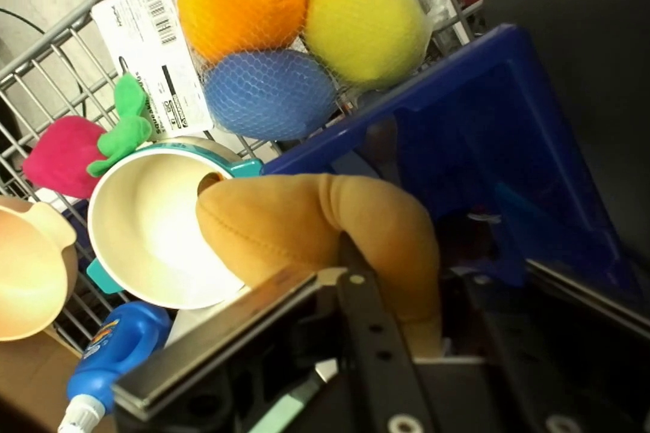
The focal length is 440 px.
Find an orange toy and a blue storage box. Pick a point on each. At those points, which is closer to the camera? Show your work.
Orange toy: pixel (228, 26), depth ≈ 26.6 cm
Blue storage box: pixel (490, 100), depth ≈ 21.8 cm
Comparison: 21.8 < 26.6
Closer: blue storage box
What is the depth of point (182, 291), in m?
0.346
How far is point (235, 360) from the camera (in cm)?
9.5
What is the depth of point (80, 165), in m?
0.315
